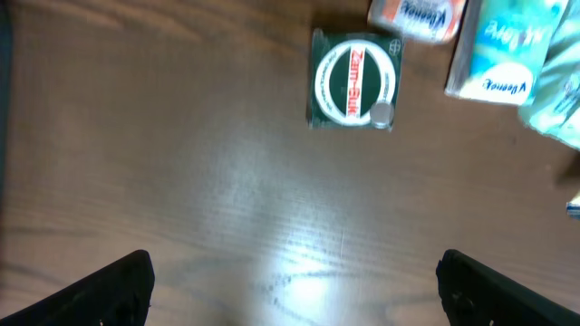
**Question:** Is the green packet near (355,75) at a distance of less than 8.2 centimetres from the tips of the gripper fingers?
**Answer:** no

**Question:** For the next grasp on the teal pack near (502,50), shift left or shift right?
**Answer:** Right, judging by the image.

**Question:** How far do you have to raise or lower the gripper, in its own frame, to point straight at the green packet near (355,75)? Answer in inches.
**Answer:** You'd move 1.5 inches up.

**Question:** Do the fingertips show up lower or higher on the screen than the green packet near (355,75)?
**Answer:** The fingertips are lower in the photo.

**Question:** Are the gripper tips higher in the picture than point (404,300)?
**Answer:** Yes.

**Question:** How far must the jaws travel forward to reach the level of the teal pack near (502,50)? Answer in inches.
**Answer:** 5.0 inches from the fingertips.

